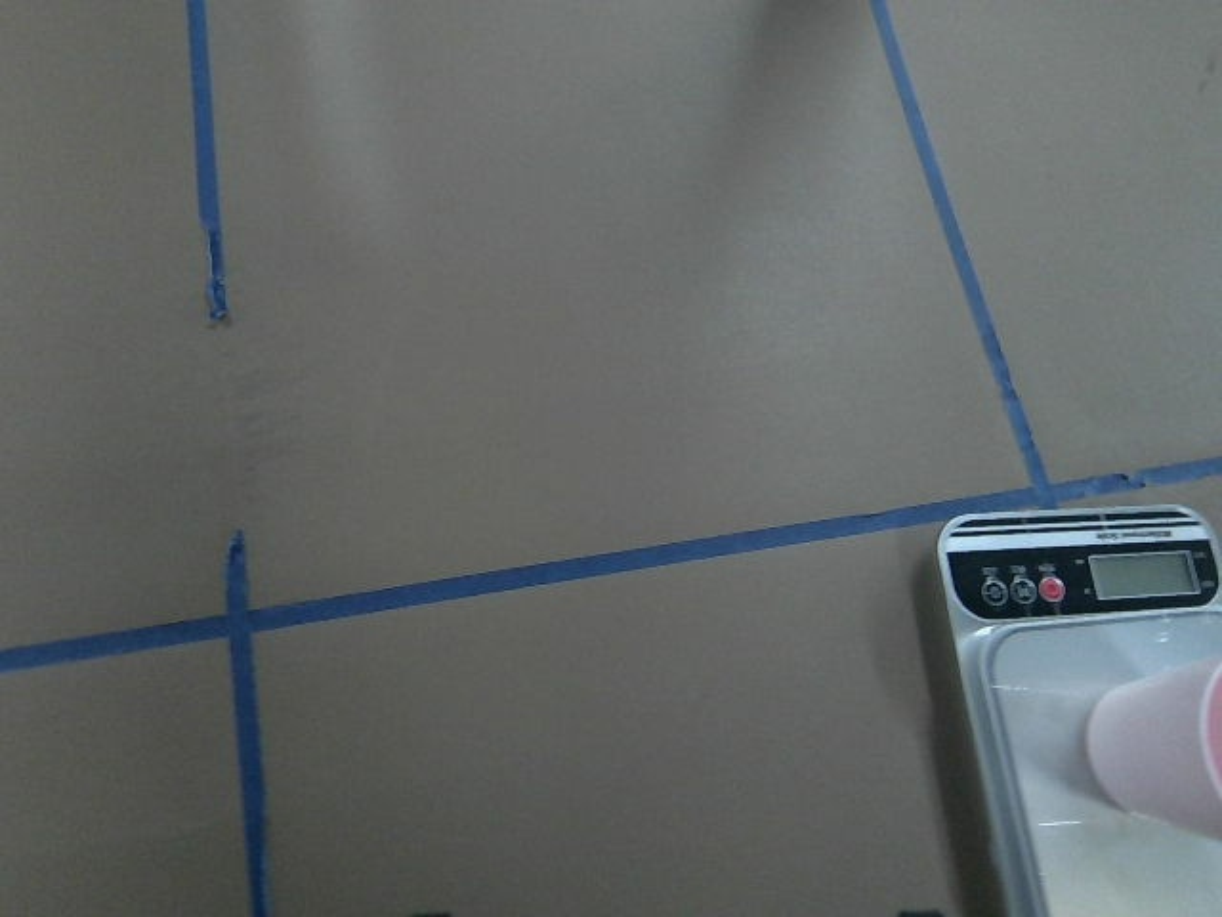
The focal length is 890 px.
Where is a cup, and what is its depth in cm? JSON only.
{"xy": [1156, 726], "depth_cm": 33.9}
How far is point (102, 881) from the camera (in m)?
0.360
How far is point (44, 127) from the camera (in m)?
0.453
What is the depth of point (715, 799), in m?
0.397
